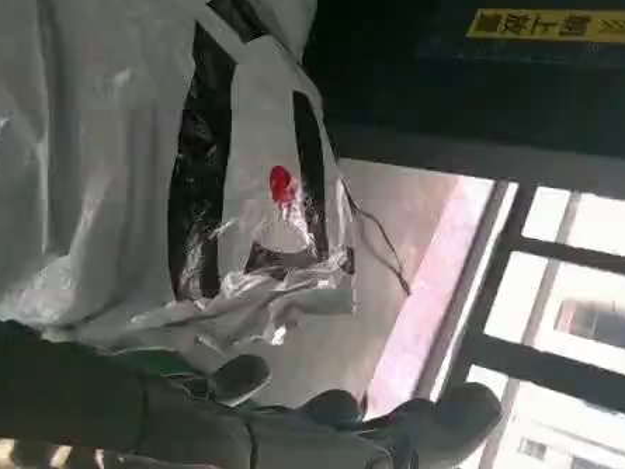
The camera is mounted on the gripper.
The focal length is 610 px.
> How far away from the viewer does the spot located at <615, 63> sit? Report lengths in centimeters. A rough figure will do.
about 29 centimeters
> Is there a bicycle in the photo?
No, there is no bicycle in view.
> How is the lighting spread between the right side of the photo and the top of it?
Bright at right, dark at top
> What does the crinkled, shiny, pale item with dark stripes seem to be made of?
It seems to be made of thin plastic.
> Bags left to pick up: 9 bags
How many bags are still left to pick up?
9 bags
